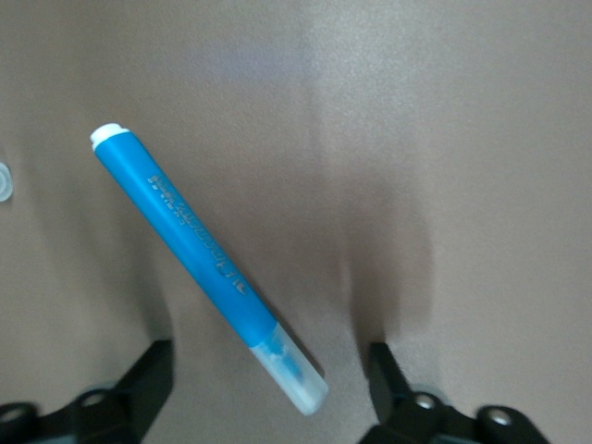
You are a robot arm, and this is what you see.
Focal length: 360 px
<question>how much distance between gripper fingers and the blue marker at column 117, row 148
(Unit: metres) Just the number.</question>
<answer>0.108</answer>
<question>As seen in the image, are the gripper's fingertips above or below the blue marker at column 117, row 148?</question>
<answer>below</answer>
